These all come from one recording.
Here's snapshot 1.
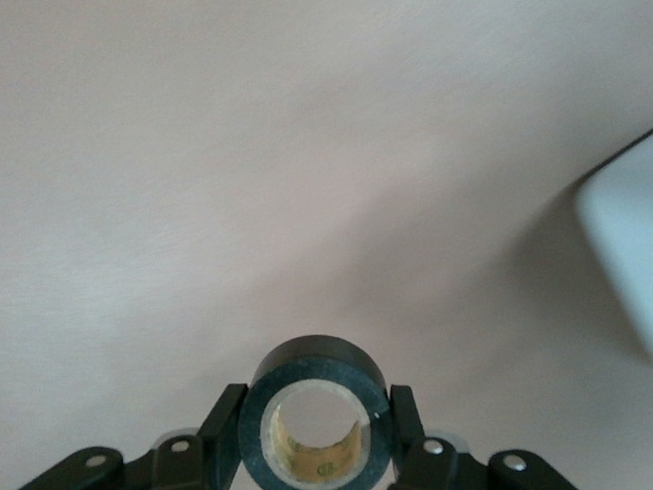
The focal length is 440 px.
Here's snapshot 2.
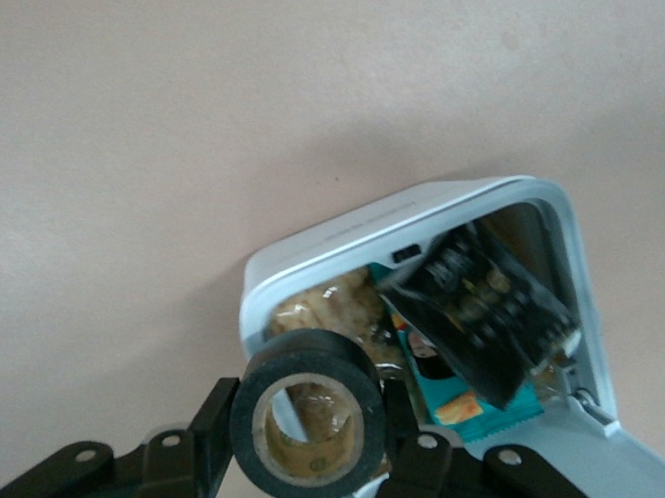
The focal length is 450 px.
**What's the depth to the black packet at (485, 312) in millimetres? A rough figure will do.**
approx. 191 millimeters

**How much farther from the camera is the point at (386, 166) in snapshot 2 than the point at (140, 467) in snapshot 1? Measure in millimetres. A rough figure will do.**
181 millimeters

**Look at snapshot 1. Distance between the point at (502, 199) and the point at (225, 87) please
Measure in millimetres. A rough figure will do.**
approx. 144 millimeters

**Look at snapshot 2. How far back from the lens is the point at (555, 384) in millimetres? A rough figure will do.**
approx. 219 millimeters

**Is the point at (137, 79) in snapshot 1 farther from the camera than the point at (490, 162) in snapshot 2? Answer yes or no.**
no

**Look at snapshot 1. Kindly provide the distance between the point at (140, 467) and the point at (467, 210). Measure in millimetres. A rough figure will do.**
approx. 176 millimeters

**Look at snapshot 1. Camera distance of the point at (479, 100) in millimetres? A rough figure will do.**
approx. 211 millimeters

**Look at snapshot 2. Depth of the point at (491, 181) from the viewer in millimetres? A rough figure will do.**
approx. 182 millimeters

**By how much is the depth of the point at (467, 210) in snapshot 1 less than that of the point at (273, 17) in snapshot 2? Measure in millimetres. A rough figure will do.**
49 millimeters

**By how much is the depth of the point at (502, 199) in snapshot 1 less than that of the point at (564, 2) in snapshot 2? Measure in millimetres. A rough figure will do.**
81 millimeters

